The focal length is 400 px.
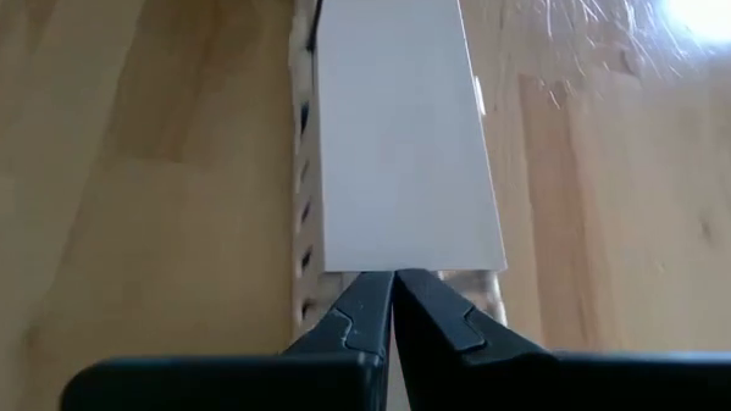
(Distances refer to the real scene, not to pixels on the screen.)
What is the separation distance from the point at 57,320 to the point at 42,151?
0.058 meters

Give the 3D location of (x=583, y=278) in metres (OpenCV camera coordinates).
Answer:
(0.100, 0.033, 0.182)

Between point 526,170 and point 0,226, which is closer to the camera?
point 0,226

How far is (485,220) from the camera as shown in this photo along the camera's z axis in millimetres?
113

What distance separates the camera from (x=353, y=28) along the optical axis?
133 mm

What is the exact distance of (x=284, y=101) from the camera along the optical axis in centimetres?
16.7

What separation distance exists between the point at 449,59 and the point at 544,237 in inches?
3.81

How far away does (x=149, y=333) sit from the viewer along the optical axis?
4.85 inches

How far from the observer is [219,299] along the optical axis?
13.3 centimetres

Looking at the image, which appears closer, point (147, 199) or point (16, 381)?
point (16, 381)

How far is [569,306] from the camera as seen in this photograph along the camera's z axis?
0.174m

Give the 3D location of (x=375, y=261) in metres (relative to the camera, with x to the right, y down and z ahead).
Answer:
(0.002, 0.014, 0.102)

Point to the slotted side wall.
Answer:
(302, 207)

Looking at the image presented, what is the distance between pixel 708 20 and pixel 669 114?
11.8 cm

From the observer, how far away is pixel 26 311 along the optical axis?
0.379ft

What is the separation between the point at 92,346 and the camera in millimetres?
117

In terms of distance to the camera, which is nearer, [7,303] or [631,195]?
[7,303]

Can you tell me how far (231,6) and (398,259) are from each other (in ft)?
0.472
